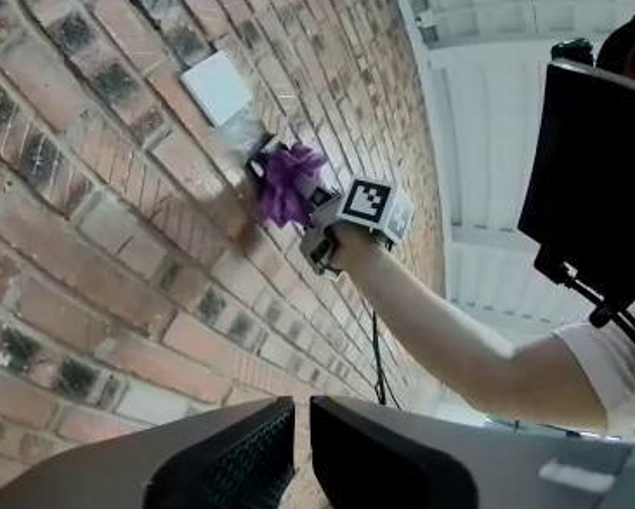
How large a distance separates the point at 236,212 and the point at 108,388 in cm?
31.6

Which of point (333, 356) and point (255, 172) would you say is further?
point (333, 356)

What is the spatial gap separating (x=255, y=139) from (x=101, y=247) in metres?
0.285

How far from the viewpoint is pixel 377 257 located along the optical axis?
0.352 meters

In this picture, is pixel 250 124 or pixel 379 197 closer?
pixel 379 197

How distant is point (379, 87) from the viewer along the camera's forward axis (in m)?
0.741

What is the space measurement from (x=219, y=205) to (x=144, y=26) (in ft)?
0.884

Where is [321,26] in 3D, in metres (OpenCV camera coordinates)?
(0.022, -0.522, 0.492)

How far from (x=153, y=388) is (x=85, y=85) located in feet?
1.330

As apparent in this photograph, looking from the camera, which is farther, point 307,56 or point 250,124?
point 307,56

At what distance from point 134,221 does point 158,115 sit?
14.0 cm

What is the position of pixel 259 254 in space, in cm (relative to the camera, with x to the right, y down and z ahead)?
(-10.1, 0.0, 44.9)

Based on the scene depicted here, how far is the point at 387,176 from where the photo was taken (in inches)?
33.94

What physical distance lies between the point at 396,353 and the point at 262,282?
1.065 meters

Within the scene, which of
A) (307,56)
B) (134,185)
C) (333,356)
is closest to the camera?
(134,185)

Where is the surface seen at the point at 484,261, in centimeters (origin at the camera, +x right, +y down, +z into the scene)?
(158.2, 6.4, 229.2)

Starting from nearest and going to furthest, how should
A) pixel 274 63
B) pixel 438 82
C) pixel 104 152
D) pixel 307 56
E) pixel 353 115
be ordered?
pixel 104 152, pixel 274 63, pixel 307 56, pixel 353 115, pixel 438 82

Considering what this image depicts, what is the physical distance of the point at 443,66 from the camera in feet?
3.792

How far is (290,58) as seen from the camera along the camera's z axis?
43.6 centimetres

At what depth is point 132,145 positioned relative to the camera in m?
0.255

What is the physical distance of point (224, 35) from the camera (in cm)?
32.0

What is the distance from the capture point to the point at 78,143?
20.5 cm

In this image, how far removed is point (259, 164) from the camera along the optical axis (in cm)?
40.9
